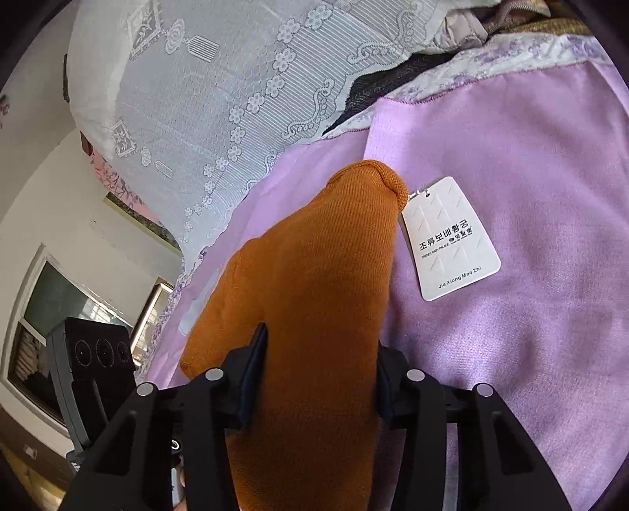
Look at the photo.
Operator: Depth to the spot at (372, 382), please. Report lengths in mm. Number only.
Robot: 82
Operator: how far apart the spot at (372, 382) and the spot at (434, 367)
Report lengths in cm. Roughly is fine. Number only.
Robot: 4
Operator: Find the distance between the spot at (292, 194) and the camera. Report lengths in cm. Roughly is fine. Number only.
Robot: 32
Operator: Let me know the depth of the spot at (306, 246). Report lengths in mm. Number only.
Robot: 110
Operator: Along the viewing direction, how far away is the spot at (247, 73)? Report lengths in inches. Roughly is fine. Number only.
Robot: 14
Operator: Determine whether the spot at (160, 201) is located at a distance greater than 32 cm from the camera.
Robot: Yes.
